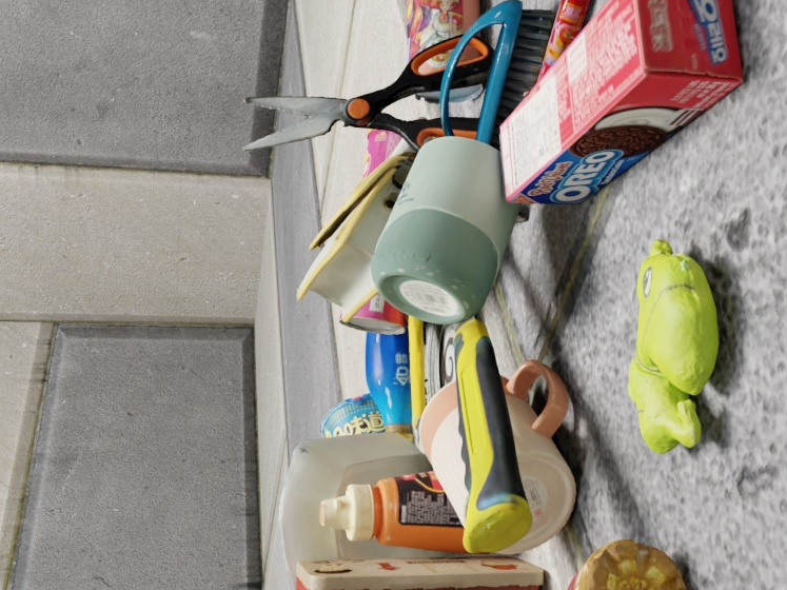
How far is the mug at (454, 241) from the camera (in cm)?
66.9
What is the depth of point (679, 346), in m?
0.469
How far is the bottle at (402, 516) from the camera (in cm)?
72.8
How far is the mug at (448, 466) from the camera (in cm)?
66.3
